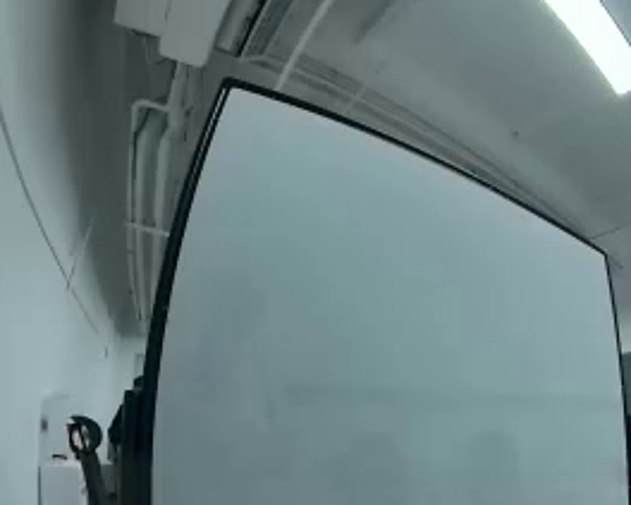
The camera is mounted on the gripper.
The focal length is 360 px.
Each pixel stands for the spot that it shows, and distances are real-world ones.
Question: How distant is the point at column 295, row 326 from the point at column 295, row 281?
Answer: approx. 7.4 cm

Question: Of the two, the point at column 577, row 197 and the point at column 295, row 281, which is closest to the camera?
Answer: the point at column 295, row 281

Question: Quick check: how far is the point at column 524, row 343 from the point at column 283, row 369?
Answer: approx. 53.4 cm

Question: Does the point at column 524, row 343 fall at a range of less than 40 cm from the camera?
Answer: no

